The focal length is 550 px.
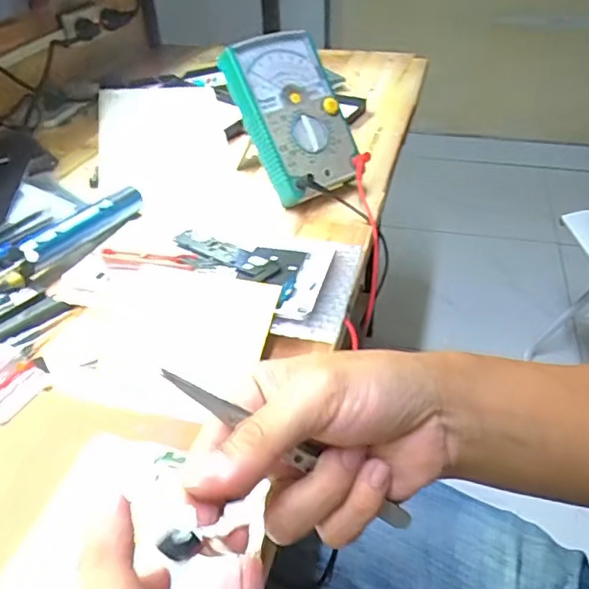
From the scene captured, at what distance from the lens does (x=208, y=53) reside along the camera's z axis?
1.057 meters

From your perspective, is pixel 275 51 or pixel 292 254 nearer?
pixel 292 254

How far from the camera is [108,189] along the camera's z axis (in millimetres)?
652

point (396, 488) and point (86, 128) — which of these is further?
point (86, 128)

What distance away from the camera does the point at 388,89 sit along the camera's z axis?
37.73 inches

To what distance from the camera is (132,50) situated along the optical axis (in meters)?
1.018

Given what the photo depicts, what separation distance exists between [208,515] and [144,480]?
13.8 centimetres

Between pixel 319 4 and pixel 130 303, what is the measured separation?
7.660ft

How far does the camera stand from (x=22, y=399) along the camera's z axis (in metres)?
0.375

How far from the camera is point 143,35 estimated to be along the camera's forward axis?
1.160 m

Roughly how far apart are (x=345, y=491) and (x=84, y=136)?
2.323 ft

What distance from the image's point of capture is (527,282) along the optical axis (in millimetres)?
1803

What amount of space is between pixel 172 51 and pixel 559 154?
5.870 ft

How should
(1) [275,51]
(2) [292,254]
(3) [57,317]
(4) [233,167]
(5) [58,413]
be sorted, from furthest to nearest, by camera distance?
(4) [233,167] → (1) [275,51] → (2) [292,254] → (3) [57,317] → (5) [58,413]

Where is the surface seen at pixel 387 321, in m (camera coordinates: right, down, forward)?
(0.295, 0.085, 1.733)

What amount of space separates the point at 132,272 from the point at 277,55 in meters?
0.276

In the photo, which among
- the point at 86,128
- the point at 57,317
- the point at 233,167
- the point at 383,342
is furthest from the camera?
the point at 383,342

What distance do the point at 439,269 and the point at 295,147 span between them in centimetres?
130.8

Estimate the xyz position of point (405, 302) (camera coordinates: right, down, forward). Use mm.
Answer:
(355, 26, 1755)

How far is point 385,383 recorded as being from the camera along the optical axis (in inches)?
8.82

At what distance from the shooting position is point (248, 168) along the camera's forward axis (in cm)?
65.9

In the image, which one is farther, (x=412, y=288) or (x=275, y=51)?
(x=412, y=288)

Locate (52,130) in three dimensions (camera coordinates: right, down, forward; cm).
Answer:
(-34.5, -23.4, 78.1)
